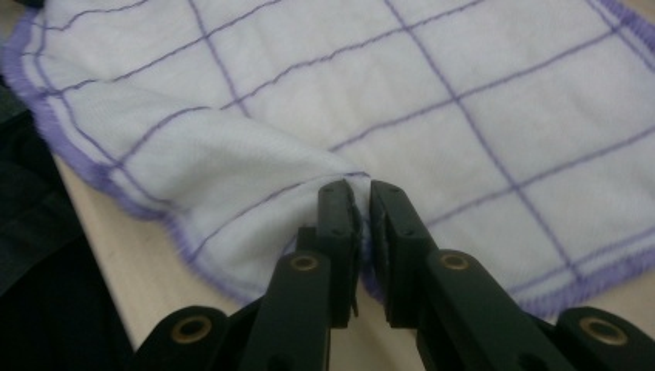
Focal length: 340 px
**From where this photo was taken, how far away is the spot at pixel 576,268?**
4.7 inches

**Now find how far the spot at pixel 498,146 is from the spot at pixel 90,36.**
8.1 inches

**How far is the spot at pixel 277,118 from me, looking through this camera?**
5.6 inches

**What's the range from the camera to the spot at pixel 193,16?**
6.9 inches

